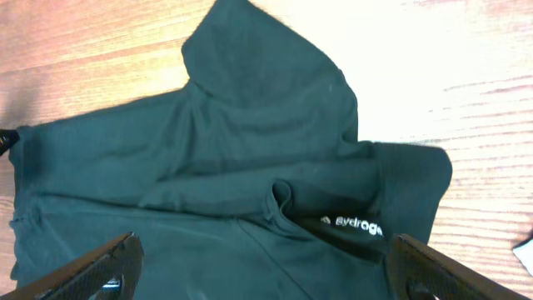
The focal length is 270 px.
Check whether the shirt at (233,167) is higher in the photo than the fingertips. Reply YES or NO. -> YES
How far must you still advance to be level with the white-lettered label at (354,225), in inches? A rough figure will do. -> about 5 in
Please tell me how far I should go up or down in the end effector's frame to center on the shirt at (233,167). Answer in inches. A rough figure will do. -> down: 4 in
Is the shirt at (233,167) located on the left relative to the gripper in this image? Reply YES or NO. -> YES
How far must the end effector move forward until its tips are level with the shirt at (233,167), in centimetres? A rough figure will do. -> about 22 cm
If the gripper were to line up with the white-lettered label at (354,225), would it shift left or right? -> right
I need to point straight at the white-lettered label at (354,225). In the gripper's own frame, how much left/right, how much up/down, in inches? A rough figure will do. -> right: 3 in; down: 4 in
